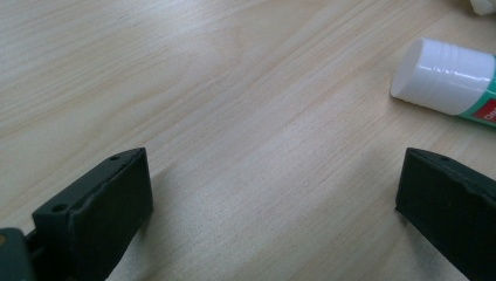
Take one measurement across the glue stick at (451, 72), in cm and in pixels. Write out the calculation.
Real size ~ 2.5 cm
Opposite edges: (441, 112), (459, 47)
Size in the image = sqrt((459 - 441)**2 + (112 - 47)**2) = 67 px
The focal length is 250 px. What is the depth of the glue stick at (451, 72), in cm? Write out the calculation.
Depth = focal length * real size / size in the image = 250 * 2.5 / 67 = 9.3 cm
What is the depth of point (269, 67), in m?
0.129
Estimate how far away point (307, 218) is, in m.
0.096
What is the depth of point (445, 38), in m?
0.137
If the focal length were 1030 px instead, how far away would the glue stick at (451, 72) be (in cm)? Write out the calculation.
Depth = focal length * real size / size in the image = 1030 * 2.5 / 67 = 38.4 cm
